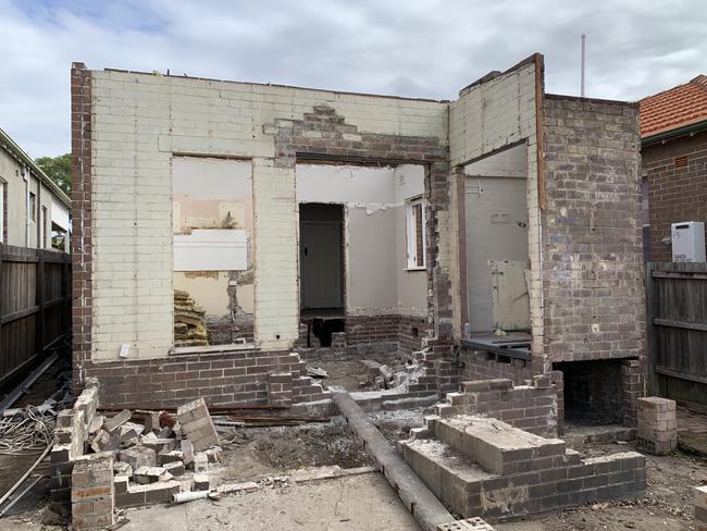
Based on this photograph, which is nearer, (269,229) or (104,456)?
(104,456)

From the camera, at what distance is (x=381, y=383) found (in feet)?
32.4

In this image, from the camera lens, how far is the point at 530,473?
15.7ft

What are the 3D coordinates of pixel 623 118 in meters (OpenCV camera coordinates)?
(3.88, -2.12, 7.76)

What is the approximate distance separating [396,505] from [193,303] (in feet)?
27.7

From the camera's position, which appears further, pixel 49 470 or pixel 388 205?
pixel 388 205

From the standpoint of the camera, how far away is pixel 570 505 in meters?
4.99

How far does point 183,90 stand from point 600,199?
6185 millimetres

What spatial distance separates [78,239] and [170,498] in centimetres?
407

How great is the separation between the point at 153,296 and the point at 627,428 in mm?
6886

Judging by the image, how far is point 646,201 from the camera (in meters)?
10.7

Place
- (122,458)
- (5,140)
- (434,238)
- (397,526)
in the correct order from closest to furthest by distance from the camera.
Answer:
1. (397,526)
2. (122,458)
3. (434,238)
4. (5,140)

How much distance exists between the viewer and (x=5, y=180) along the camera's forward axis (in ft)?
42.9

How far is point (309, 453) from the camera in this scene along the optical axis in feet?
22.0

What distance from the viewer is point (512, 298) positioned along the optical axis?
32.1 ft

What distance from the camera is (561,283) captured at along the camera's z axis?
731cm

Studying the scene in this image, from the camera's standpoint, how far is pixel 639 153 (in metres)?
7.82

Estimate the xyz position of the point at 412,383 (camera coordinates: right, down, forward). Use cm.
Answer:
(99, 198, 904)

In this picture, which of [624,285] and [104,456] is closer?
[104,456]

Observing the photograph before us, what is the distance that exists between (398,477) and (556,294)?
345 cm

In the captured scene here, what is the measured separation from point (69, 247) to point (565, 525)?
87.9 feet

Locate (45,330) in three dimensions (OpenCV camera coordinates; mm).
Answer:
(-6100, 1280, 10680)

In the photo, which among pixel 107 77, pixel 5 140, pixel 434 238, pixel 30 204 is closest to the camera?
pixel 107 77
